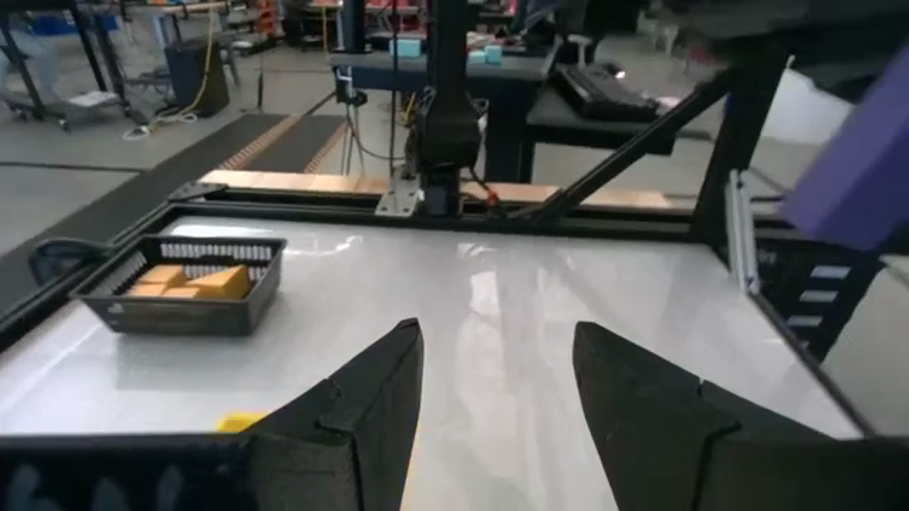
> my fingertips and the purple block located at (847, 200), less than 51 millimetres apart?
No.
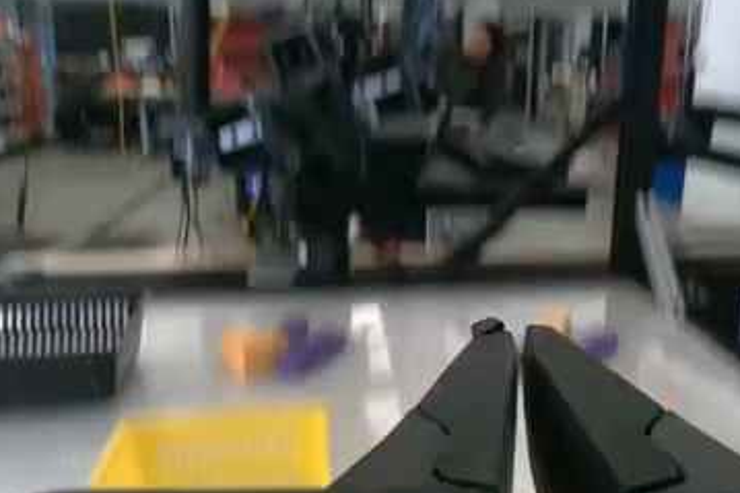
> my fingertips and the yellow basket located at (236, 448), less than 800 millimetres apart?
Yes.
